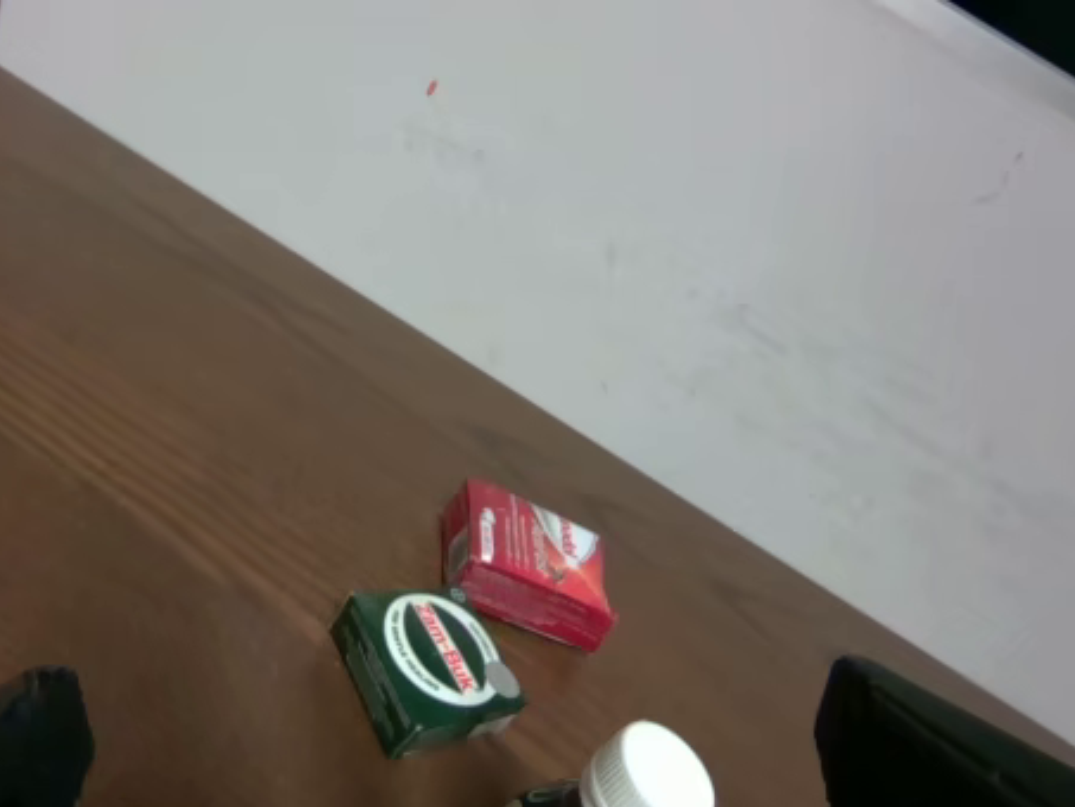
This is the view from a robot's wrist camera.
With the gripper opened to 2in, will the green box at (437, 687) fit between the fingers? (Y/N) N
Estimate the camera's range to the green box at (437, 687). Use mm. about 301mm
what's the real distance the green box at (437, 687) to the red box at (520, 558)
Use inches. about 3.9in
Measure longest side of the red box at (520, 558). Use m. about 0.095m
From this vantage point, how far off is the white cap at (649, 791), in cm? about 19.2cm
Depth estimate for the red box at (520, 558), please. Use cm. about 38.2cm
